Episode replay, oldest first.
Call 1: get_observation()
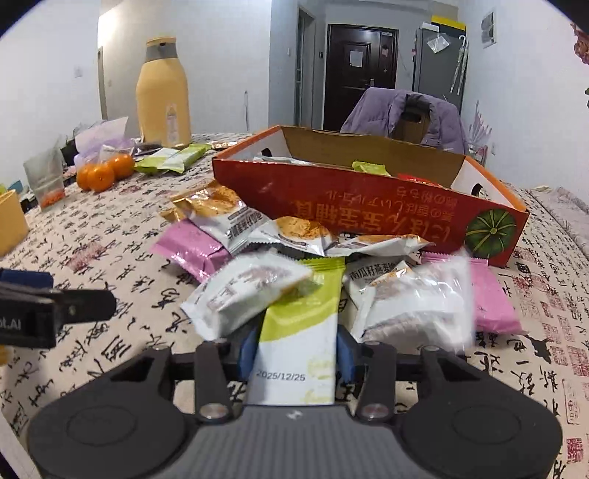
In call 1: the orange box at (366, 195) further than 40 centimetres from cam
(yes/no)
no
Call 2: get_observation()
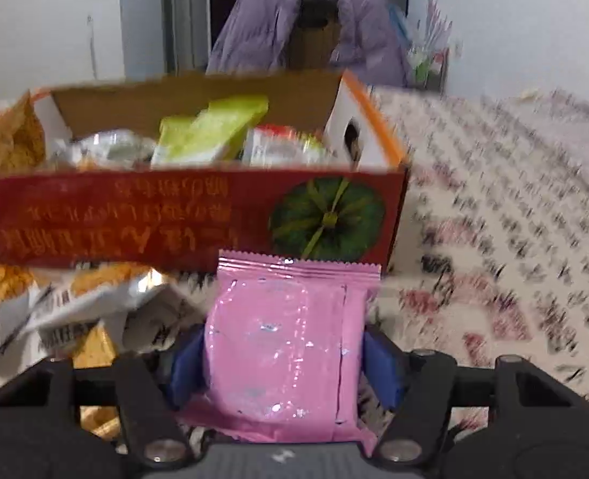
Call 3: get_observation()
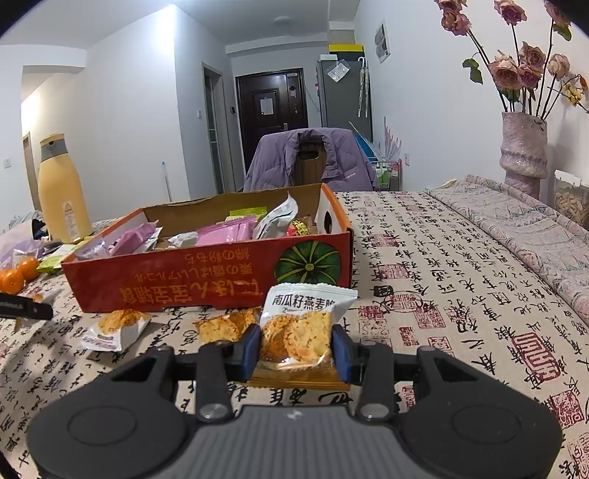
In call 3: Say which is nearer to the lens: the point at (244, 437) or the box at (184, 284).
the point at (244, 437)
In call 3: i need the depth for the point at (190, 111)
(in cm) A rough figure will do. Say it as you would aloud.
two hundred fifty-seven centimetres
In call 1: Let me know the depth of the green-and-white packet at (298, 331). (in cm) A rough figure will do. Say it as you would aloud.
thirteen centimetres
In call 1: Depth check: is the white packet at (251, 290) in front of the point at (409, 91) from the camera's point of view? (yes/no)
yes
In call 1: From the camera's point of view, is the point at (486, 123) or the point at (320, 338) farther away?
the point at (486, 123)
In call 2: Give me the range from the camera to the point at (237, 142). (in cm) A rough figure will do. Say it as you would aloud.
twenty-eight centimetres
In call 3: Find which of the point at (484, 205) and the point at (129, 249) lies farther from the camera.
the point at (484, 205)
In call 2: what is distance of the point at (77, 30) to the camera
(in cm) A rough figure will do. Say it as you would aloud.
two hundred twenty-six centimetres
